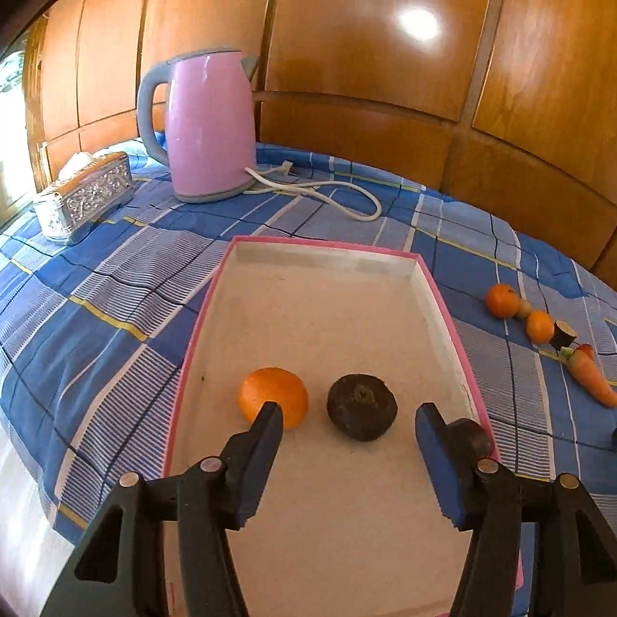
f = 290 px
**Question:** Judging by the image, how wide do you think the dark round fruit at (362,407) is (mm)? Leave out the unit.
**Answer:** 43

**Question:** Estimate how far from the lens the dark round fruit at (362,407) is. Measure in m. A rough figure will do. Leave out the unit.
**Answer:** 0.17

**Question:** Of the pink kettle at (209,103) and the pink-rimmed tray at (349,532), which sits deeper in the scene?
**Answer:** pink kettle

